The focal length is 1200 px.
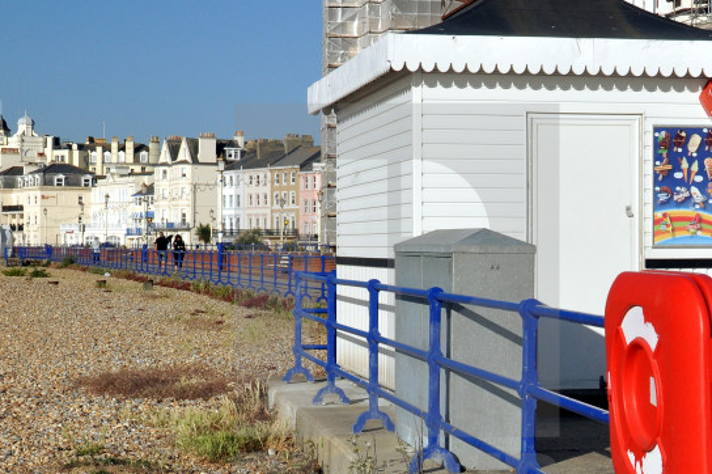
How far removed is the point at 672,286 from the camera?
3287 millimetres

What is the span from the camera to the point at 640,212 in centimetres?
930

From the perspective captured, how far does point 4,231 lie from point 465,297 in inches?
2930

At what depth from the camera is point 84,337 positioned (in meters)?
20.7

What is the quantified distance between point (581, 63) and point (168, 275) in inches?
1306

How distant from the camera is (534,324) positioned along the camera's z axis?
16.4 ft

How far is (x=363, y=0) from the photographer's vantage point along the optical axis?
33902 millimetres

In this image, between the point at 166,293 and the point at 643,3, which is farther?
the point at 643,3

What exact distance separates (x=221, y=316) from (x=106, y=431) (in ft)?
47.0

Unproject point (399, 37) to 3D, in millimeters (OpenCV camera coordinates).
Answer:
(328, -1487, 8926)

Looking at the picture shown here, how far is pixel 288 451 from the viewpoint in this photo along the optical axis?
9.31m

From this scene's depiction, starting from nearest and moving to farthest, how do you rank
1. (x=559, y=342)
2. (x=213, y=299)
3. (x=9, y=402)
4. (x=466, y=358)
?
(x=466, y=358) → (x=559, y=342) → (x=9, y=402) → (x=213, y=299)

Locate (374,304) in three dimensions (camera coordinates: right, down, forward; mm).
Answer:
(126, 442, 7845)

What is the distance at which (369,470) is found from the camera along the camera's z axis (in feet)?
22.0

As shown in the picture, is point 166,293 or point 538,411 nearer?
point 538,411

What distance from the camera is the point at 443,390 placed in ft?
21.2

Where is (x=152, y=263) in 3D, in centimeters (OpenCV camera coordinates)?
(-770, 102, 4564)

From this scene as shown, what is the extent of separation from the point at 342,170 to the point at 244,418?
274cm

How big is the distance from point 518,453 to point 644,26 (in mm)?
4639

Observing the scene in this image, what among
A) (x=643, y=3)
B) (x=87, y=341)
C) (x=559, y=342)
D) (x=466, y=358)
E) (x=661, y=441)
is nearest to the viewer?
(x=661, y=441)

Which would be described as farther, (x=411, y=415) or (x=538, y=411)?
(x=538, y=411)

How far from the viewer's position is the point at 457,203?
29.8 ft

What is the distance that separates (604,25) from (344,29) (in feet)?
91.5
